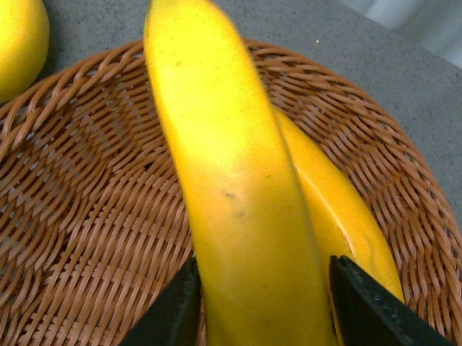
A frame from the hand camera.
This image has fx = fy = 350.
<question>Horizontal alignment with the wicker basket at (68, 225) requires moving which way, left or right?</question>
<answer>Left.</answer>
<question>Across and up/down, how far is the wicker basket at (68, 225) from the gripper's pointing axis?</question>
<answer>Left by 3.8 inches, down by 1.8 inches.</answer>
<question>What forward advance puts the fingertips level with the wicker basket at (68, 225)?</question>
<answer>Approximately 3.2 inches.</answer>
